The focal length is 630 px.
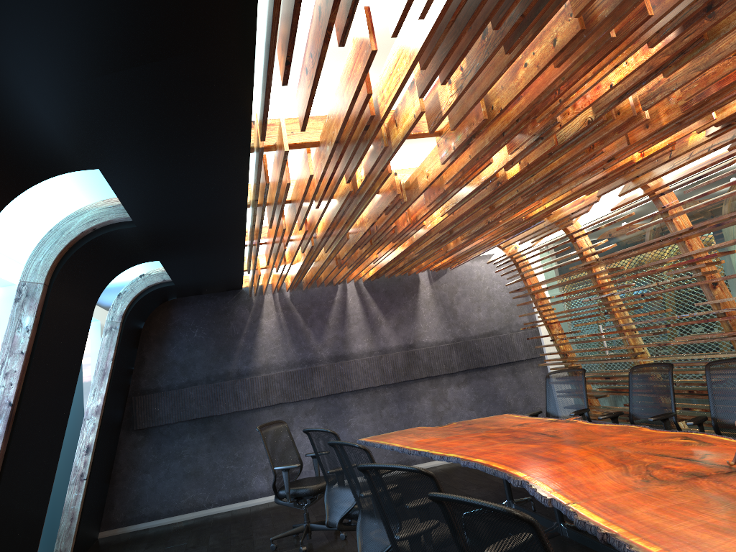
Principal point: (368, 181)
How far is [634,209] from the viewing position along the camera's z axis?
826 cm

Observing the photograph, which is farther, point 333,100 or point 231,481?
point 231,481

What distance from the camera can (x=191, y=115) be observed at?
3.19 meters

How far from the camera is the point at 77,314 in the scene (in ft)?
18.7

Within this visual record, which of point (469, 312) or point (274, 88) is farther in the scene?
point (469, 312)

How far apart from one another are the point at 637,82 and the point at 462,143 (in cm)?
105

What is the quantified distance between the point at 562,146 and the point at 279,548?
5094 mm

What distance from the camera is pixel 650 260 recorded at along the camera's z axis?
26.4 feet

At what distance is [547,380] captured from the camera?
759 cm

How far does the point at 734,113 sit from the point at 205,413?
788 centimetres

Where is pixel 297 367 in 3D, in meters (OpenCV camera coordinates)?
(-1.08, 2.85, 9.63)

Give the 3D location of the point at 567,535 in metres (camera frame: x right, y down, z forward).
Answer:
(1.55, 2.76, 4.91)

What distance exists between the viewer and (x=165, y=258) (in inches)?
254

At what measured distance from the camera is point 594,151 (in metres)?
4.70

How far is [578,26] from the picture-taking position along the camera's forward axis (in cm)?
269

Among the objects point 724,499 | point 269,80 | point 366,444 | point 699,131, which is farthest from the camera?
point 366,444

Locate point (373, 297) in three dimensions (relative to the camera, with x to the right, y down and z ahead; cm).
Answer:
(9, 187, 1019)

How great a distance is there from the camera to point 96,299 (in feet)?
20.4

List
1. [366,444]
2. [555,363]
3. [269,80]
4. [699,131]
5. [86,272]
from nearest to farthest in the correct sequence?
[269,80]
[699,131]
[86,272]
[366,444]
[555,363]

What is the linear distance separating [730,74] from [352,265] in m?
5.55

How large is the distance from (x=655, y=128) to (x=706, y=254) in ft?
7.05

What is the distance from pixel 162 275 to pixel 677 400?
6.64m

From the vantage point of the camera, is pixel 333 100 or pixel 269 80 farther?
pixel 333 100
